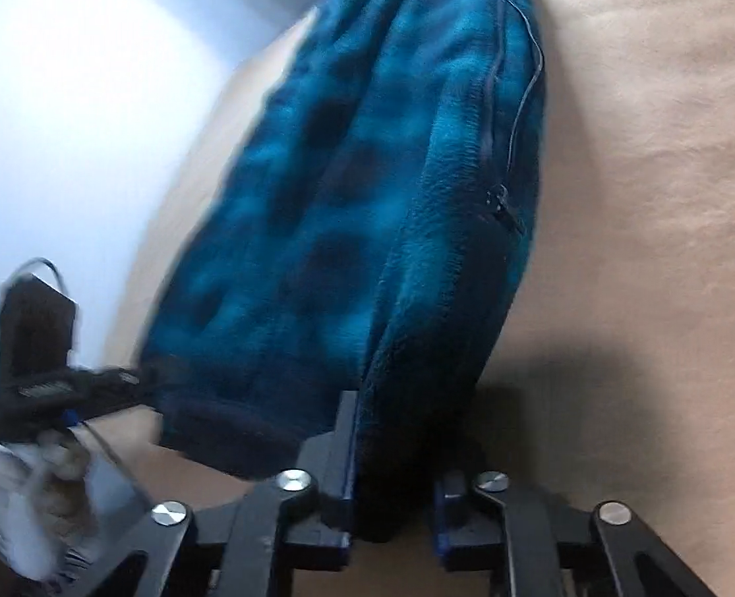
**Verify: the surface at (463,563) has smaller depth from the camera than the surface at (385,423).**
yes

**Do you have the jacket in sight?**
yes

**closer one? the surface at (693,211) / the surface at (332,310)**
In the comparison between the surface at (693,211) and the surface at (332,310), the closer to the camera is the surface at (693,211).

